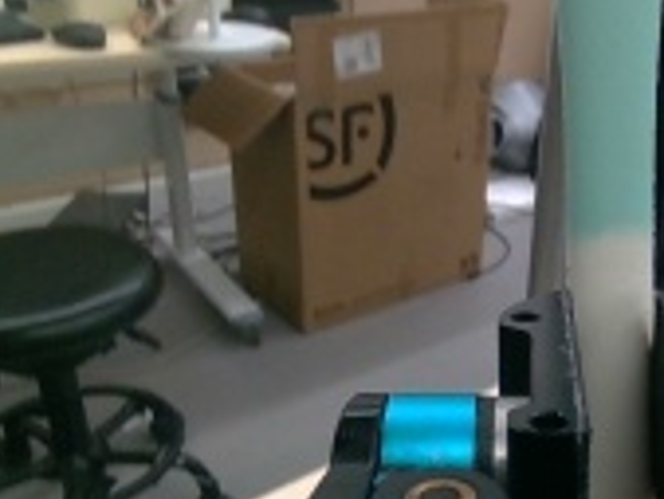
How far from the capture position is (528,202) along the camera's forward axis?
2.67 meters

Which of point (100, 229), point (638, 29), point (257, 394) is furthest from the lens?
point (257, 394)

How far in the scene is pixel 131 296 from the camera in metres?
1.24

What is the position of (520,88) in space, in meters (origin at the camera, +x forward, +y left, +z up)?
(2.864, -0.638, 0.545)

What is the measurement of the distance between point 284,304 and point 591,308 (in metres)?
1.95

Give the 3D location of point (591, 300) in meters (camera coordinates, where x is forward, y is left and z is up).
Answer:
(0.096, -0.030, -0.006)

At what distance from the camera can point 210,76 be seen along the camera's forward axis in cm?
193.2

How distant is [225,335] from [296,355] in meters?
0.18

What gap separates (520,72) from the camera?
3569 millimetres

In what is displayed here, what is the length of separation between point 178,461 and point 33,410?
24.6cm

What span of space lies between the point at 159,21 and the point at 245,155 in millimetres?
417

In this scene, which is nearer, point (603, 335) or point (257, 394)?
point (603, 335)

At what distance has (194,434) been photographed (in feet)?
5.46

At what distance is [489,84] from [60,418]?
47.24 inches

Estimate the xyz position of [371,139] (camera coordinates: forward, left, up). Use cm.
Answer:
(190.1, -9.4, 23.6)

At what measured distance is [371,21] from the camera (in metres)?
1.80

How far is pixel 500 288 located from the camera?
217.0 centimetres

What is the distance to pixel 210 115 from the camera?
191.6 cm

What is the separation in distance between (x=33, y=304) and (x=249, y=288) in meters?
0.97

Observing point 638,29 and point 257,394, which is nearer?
point 638,29

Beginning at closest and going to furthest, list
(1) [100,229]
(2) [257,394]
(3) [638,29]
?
1. (3) [638,29]
2. (1) [100,229]
3. (2) [257,394]

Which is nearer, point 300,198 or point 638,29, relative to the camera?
point 638,29

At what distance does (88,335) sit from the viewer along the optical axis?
1.20 metres
